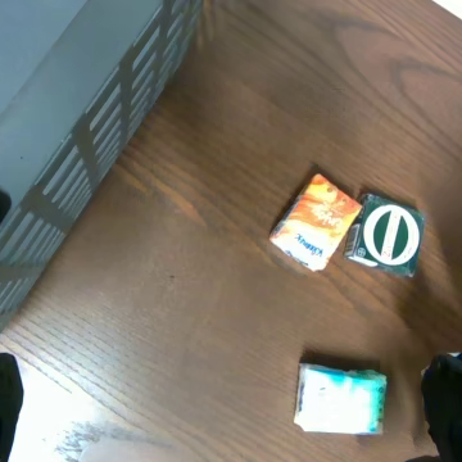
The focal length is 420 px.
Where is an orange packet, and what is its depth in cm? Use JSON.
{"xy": [311, 230], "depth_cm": 36.9}
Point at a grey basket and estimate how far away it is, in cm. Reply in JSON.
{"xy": [54, 132], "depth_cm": 17.5}
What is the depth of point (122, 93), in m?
0.223
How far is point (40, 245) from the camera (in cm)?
26.8
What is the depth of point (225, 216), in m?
0.390
